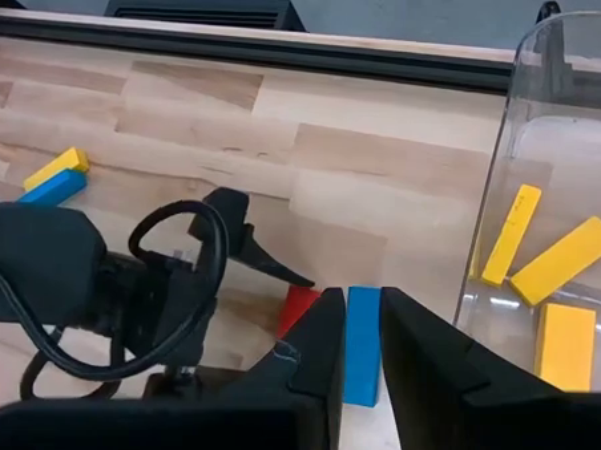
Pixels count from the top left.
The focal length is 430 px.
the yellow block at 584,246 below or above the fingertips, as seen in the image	above
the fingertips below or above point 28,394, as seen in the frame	above
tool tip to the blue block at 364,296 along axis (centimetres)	21
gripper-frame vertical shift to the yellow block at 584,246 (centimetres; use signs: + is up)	-6
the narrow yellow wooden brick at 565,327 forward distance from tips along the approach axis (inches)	6
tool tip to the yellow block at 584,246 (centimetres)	26
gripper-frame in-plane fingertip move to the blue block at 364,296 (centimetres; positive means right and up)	(2, -11)
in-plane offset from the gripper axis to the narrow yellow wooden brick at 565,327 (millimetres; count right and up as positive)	(145, -101)
